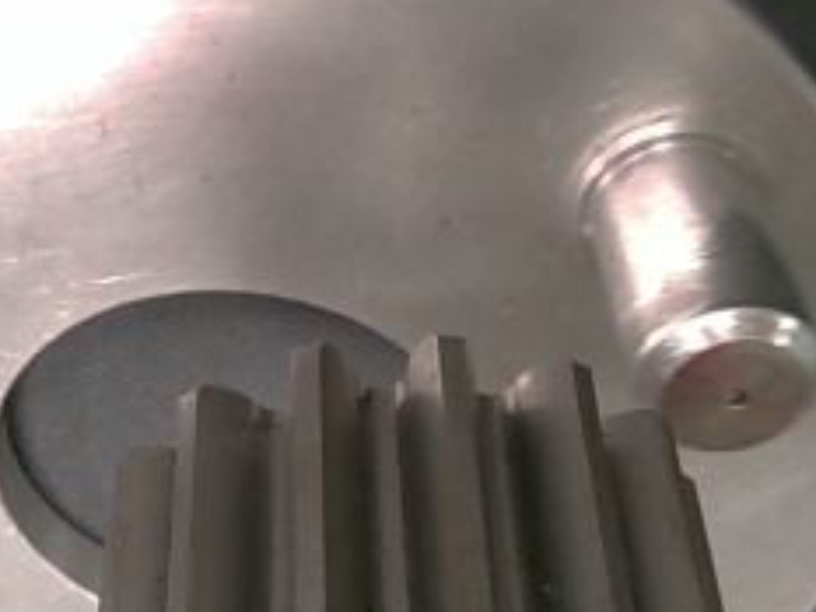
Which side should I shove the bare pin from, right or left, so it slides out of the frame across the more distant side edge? Right.
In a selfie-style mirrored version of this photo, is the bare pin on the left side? Yes.
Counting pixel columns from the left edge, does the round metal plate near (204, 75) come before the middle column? Yes.
